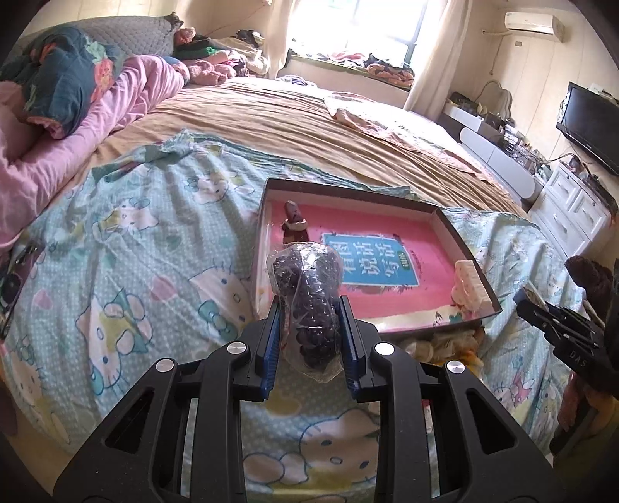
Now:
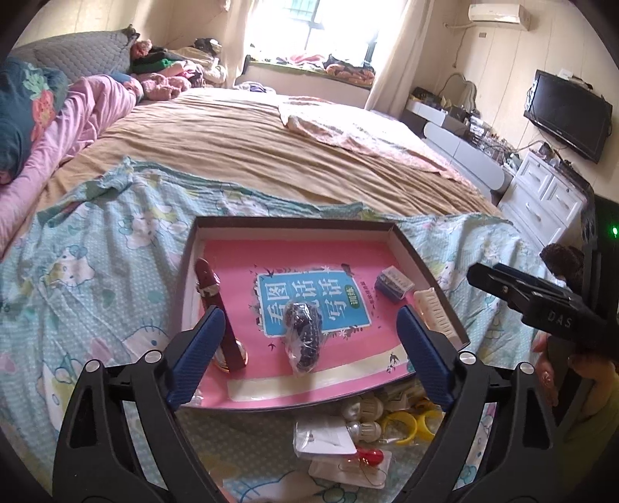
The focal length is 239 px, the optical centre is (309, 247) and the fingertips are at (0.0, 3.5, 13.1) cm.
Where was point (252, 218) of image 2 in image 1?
[319, 185]
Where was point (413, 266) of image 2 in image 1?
[454, 244]
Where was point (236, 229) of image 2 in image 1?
[303, 194]
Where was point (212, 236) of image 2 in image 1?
[280, 198]
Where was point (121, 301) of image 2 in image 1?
[189, 245]
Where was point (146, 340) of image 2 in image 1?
[216, 278]
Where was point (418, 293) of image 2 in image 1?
[460, 262]
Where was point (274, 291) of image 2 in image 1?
[338, 248]
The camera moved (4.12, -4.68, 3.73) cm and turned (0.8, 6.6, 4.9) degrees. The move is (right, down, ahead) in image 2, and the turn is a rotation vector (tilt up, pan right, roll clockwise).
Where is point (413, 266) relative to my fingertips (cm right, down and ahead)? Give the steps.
In image 1: (454, 244)
Lens distortion: too large to triangulate
Depth ≈ 32.5 cm
Right of the camera ≈ 15.3 cm
Down from the camera ≈ 2.8 cm
Offset = (right, down, depth) − fingertips = (15.3, 2.8, 32.5) − (0.0, 3.5, 13.1) = (15.3, -0.7, 19.4) cm
Is that point where the fingertips would close? no
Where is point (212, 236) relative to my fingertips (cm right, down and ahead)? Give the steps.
In image 1: (280, 198)
Lens distortion: too large to triangulate
Depth ≈ 29.7 cm
Right of the camera ≈ -12.7 cm
Down from the camera ≈ -1.3 cm
Offset = (right, down, depth) − fingertips = (-12.7, -1.3, 29.7) − (0.0, 3.5, 13.1) = (-12.7, -4.8, 16.6) cm
Is that point where the fingertips would close? no
